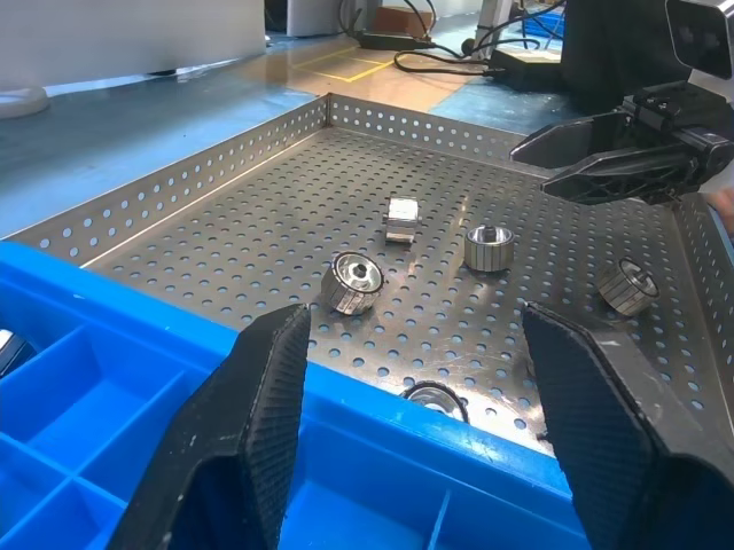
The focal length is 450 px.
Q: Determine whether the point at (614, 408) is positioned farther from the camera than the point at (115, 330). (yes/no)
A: No.
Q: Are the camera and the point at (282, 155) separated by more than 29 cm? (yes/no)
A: Yes.
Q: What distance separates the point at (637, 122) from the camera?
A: 27.3 cm.
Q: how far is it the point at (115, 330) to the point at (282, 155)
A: 32.2 cm.
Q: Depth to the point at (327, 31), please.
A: 100.2 cm.
